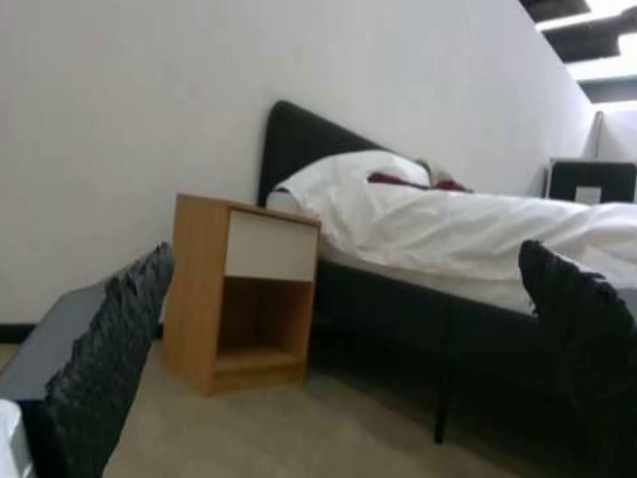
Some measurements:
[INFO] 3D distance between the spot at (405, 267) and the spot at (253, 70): 0.9 m
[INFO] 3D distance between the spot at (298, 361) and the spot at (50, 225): 0.8 m
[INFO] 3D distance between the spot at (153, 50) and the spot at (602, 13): 5.5 m
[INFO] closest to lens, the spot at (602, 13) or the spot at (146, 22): The spot at (146, 22)
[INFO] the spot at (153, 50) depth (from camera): 1.5 m
